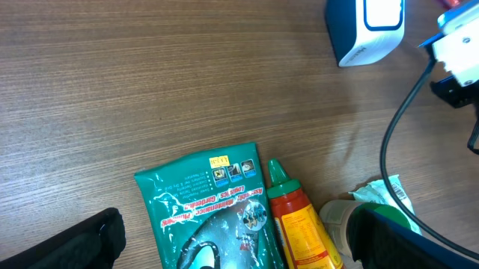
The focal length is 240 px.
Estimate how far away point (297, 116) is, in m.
0.337
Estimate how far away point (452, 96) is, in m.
0.281
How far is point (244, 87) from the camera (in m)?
0.322
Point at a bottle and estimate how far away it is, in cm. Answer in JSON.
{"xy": [311, 253], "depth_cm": 25.3}
